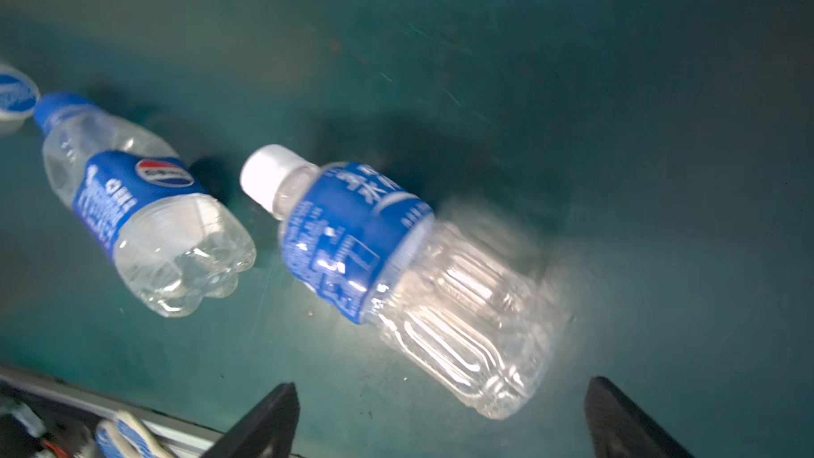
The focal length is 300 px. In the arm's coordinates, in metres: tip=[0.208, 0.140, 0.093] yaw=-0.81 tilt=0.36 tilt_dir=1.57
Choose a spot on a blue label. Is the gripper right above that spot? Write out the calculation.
Blue label: at (356, 214)
Going straight down, the gripper lands at: (477, 295)
Error right in the image ≈ -0.046 m
Error up in the image ≈ 0.050 m
Image right, in the arm's axes = (cos(yaw), sin(yaw)) = (cos(-0.81), sin(-0.81)) = (0.689, -0.724)
Image up, in the arm's axes = (-sin(yaw), cos(yaw)) = (0.724, 0.689)
Move = error right × image right + error up × image up = -0.046 × (0.689, -0.724) + 0.050 × (0.724, 0.689) = (0.005, 0.068) m
New position = tip + move = (0.208, 0.140) + (0.005, 0.068) = (0.213, 0.208) m
Distance to move = √(0.005² + 0.068²) = 0.068 m
Lined up (within 0.02 m)? 0.068 ≥ 0.02, so no
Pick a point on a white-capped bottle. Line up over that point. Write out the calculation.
White-capped bottle: at (391, 264)
Going straight down, the gripper lands at: (477, 295)
Error right in the image ≈ -0.031 m
Error up in the image ≈ 0.031 m
Image right, in the arm's axes = (cos(yaw), sin(yaw)) = (cos(-0.81), sin(-0.81)) = (0.689, -0.724)
Image up, in the arm's axes = (-sin(yaw), cos(yaw)) = (0.724, 0.689)
Move = error right × image right + error up × image up = -0.031 × (0.689, -0.724) + 0.031 × (0.724, 0.689) = (0.001, 0.044) m
New position = tip + move = (0.208, 0.140) + (0.001, 0.044) = (0.209, 0.184) m
Distance to move = √(0.001² + 0.044²) = 0.044 m
Lined up already (within 0.02 m)? 0.044 ≥ 0.02, so no
